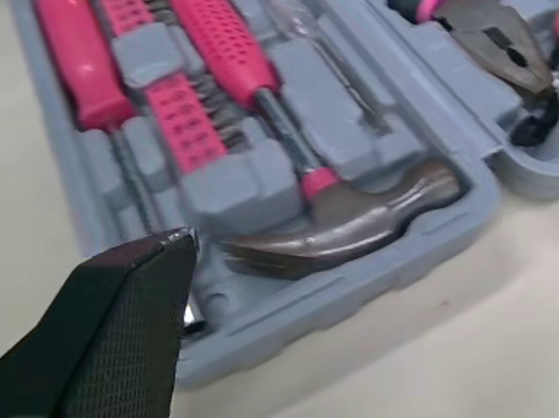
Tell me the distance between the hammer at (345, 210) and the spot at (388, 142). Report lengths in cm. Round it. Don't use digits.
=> three centimetres
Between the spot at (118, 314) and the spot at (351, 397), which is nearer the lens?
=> the spot at (118, 314)
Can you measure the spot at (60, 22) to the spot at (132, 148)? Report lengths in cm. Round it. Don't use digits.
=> eight centimetres
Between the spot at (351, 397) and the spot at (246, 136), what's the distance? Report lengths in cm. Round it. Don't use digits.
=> ten centimetres
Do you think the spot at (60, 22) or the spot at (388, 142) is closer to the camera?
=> the spot at (388, 142)
